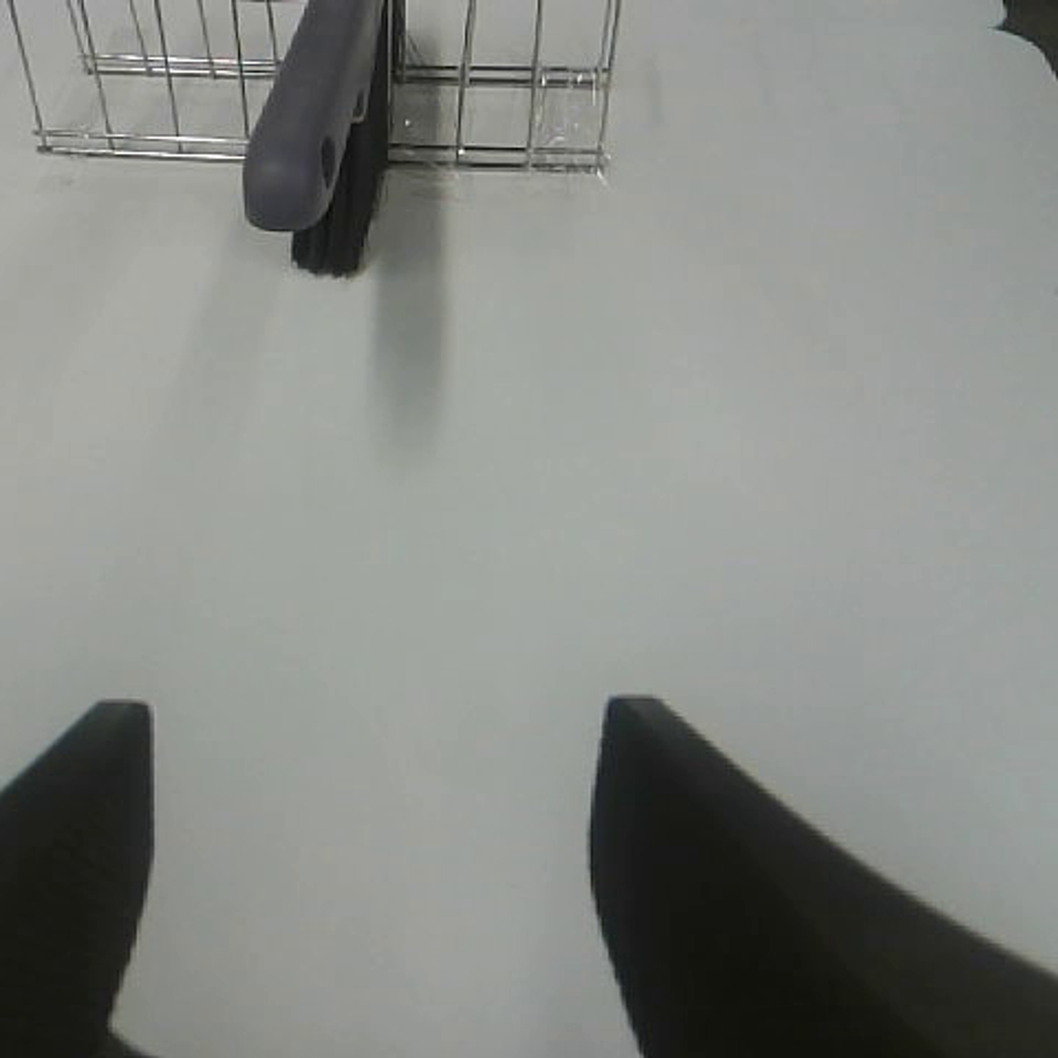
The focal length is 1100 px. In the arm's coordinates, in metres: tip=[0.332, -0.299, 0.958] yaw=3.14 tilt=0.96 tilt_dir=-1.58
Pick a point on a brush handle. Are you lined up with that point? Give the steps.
Brush handle: pixel (322, 78)
Where the gripper would land if it went straight down: below the image
Error right in the image ≈ -0.010 m
Error up in the image ≈ 0.283 m
Image right, in the arm's axes = (cos(yaw), sin(yaw)) = (cos(3.14), sin(3.14)) = (-1.000, 0.002)
Image up, in the arm's axes = (-sin(yaw), cos(yaw)) = (-0.002, -1.000)
Move = error right × image right + error up × image up = -0.010 × (-1.000, 0.002) + 0.283 × (-0.002, -1.000) = (0.009, -0.283) m
Target = tip + move = (0.332, -0.299) + (0.009, -0.283) = (0.341, -0.582) m
Length of the move = √(0.009² + (-0.283)²) = 0.283 m
Lined up (within 0.02 m)? 0.283 ≥ 0.02, so no
